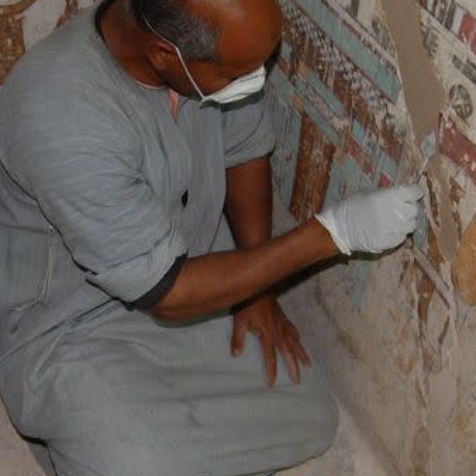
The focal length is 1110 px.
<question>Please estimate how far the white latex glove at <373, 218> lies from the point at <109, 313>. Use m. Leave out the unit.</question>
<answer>0.41</answer>
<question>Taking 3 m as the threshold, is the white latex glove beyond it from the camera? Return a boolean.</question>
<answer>False</answer>
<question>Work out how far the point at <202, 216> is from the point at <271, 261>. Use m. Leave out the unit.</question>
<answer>0.16</answer>
